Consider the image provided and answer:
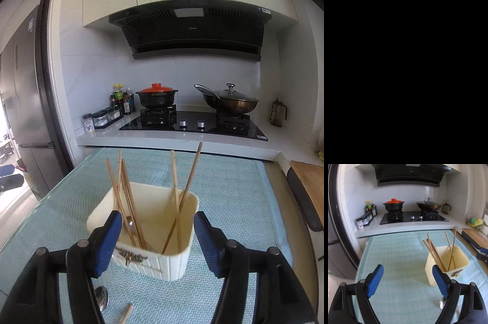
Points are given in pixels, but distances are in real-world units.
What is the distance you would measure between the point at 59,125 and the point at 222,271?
88.3 cm

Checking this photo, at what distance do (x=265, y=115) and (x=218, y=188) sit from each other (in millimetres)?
883

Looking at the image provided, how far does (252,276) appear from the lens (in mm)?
199

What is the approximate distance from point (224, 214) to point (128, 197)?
24.3 centimetres

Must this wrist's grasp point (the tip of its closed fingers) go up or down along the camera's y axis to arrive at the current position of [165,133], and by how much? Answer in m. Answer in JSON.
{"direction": "up", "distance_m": 0.177}

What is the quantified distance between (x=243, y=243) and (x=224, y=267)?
0.943 feet

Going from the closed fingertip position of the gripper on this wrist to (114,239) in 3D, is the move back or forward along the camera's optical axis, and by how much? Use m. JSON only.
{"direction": "back", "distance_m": 0.035}

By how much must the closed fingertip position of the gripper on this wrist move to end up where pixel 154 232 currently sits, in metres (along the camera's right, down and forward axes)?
(-0.011, 0.102, 0.166)

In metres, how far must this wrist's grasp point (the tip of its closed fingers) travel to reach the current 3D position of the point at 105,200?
0.164

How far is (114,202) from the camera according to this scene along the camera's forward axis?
273 millimetres

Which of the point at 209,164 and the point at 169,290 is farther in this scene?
the point at 209,164

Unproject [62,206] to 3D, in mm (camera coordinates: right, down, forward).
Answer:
(-318, 136, 401)

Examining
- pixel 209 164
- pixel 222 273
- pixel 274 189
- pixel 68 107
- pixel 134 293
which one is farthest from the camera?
pixel 68 107

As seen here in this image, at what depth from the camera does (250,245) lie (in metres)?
0.261

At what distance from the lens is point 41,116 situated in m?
0.699

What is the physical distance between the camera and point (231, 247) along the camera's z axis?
68 millimetres

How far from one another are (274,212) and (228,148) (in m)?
0.314

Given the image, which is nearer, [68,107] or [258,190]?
[258,190]

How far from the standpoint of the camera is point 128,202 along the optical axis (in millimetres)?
272

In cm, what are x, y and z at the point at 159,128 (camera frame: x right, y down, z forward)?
(-1.4, -16.7, 74.4)

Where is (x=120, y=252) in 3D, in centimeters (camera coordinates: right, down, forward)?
(-6.0, 13.0, 18.7)

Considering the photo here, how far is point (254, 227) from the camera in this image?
0.990ft

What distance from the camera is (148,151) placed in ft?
2.150

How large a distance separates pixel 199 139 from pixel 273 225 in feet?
1.404

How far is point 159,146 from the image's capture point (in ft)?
2.151

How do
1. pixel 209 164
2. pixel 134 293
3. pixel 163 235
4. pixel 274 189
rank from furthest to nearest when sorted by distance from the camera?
1. pixel 209 164
2. pixel 274 189
3. pixel 163 235
4. pixel 134 293
